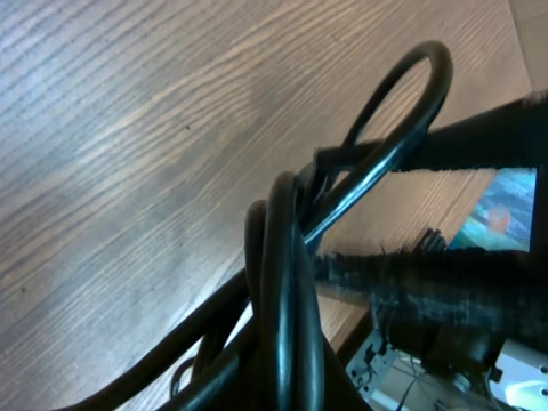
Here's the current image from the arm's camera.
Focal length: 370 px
camera depth of the spot at (90, 222) (metres)	0.312
shallower of the spot at (367, 216) and the spot at (188, 188)	spot at (188, 188)
the spot at (438, 376) depth value (metres)	0.380
estimated 3D distance, the spot at (188, 188) to the spot at (169, 58) (metres)	0.117
depth reading for the spot at (121, 251) (metres)	0.326
the spot at (218, 231) to the spot at (90, 222) straight line (metres)	0.114
